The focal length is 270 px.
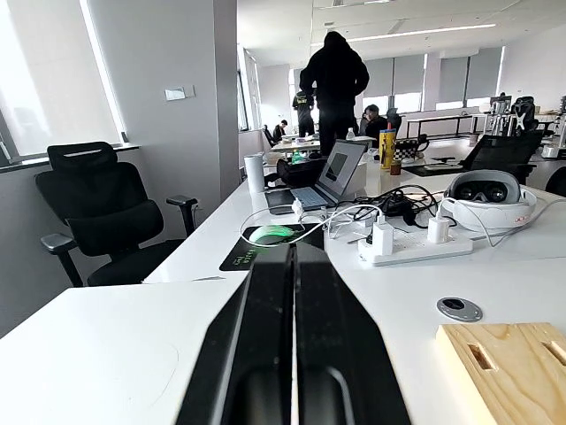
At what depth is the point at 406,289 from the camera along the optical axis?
465 mm

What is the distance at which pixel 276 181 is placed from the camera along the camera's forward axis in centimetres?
136.1

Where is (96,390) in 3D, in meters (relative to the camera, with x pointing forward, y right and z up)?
(0.329, -0.237, -0.193)

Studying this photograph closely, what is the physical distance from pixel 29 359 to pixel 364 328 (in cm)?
53.5

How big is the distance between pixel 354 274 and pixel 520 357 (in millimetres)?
272

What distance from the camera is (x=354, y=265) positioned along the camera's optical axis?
566mm

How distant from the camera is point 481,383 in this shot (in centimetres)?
26.7

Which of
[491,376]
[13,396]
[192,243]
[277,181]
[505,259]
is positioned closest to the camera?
[491,376]

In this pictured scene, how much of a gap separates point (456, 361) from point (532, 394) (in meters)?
0.068

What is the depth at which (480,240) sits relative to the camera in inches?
23.92

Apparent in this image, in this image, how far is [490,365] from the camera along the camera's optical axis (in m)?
0.287

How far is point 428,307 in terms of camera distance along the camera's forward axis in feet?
1.370

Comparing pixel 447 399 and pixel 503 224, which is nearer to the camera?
pixel 447 399

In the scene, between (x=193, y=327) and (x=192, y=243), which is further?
(x=192, y=243)

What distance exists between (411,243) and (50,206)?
5.544 feet

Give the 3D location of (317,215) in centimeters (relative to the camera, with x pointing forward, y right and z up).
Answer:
(88.1, 9.2, 5.7)

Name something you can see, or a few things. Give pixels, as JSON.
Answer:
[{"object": "dark office chair", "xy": [102, 217]}]

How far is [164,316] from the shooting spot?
1.485 feet
